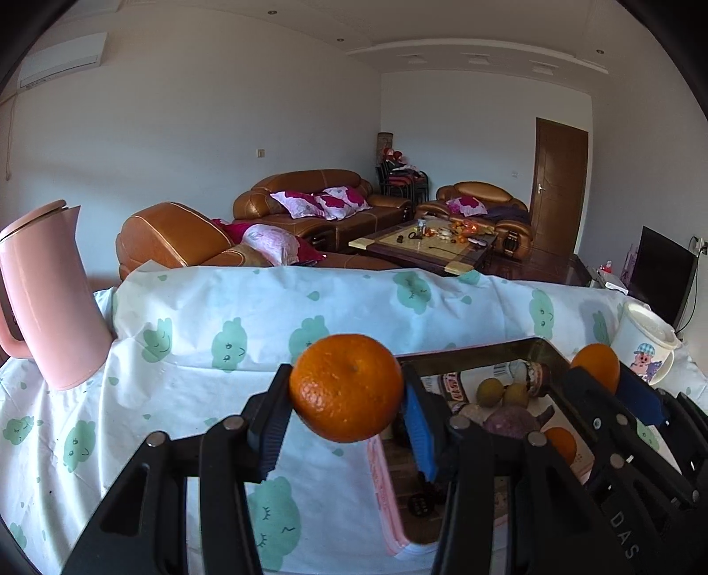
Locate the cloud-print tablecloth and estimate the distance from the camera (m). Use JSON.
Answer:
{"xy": [221, 319], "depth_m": 0.291}

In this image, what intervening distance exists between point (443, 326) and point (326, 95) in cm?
378.7

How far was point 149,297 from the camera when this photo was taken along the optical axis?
27.8cm

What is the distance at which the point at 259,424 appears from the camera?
0.074 metres

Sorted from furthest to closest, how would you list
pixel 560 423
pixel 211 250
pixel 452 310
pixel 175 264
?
pixel 211 250 > pixel 175 264 > pixel 452 310 > pixel 560 423

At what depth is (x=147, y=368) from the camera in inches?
9.08

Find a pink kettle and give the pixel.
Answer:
[49,297]

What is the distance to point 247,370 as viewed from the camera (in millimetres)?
258

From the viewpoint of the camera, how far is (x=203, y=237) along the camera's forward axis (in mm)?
1034

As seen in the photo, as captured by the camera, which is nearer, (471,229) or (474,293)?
(474,293)

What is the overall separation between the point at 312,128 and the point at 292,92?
56.8 cm

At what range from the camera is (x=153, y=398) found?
0.680 feet

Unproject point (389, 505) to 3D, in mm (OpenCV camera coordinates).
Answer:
(23, 106, 112)

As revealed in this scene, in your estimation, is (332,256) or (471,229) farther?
(471,229)

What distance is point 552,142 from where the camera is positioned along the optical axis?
8.607 feet

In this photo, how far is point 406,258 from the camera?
1520 mm

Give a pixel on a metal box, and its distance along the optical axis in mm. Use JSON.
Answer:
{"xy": [482, 352], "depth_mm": 230}

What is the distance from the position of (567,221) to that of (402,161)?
9.520ft

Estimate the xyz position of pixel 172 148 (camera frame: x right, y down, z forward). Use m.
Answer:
(-1.468, -1.305, 1.667)

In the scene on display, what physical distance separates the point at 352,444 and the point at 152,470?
0.166m
